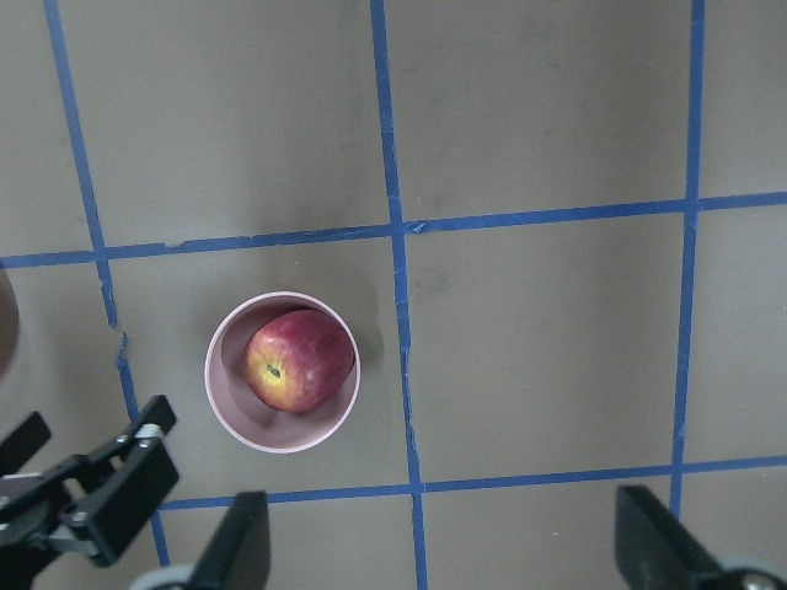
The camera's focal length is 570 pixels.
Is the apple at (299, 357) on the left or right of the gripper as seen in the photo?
left
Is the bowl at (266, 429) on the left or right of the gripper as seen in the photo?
left
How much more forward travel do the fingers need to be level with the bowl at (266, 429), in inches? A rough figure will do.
~12 inches
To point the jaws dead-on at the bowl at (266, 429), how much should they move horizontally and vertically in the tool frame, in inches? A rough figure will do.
left by 5 inches, down by 3 inches
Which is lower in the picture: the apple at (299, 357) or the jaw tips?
the jaw tips
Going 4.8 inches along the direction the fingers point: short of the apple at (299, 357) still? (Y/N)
Y
